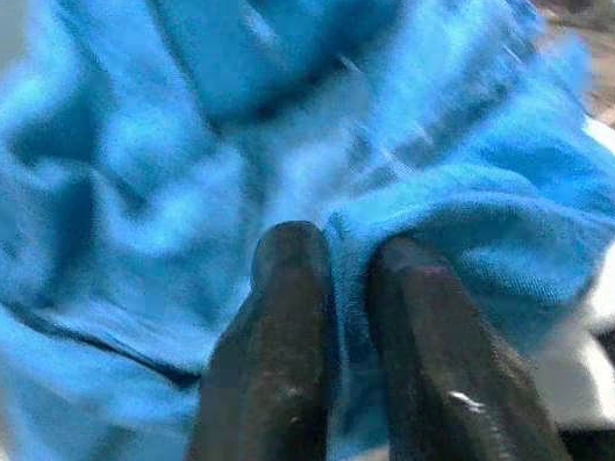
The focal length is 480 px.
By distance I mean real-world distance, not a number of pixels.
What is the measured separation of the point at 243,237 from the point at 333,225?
4.3 centimetres

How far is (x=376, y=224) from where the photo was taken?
0.290 feet

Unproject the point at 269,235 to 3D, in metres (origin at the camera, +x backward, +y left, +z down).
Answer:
(-0.087, 0.007, 0.001)

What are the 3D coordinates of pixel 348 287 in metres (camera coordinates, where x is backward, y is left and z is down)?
(-0.087, -0.007, 0.010)

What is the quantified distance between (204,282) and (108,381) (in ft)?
0.104

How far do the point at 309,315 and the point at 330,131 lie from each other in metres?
0.093

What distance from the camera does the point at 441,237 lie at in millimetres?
94

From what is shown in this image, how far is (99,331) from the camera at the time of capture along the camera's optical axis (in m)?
0.116

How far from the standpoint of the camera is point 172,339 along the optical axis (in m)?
0.114

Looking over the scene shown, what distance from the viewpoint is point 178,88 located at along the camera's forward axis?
0.467 ft

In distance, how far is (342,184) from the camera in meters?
0.133

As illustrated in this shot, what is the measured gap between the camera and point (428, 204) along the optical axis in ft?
0.302

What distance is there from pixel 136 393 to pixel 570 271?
0.107 metres

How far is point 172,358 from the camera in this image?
4.23 inches

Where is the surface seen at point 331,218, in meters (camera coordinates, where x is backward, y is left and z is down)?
(-0.095, -0.005, -0.002)

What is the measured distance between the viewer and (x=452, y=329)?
63 mm

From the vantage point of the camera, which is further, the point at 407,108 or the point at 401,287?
the point at 407,108

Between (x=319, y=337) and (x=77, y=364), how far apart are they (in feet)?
0.239

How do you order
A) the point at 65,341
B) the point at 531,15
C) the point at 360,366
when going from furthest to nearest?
the point at 531,15 → the point at 65,341 → the point at 360,366

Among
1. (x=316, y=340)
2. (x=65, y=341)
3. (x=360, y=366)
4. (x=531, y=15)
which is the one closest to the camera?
(x=316, y=340)

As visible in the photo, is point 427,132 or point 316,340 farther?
point 427,132

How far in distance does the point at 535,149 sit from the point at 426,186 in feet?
0.175
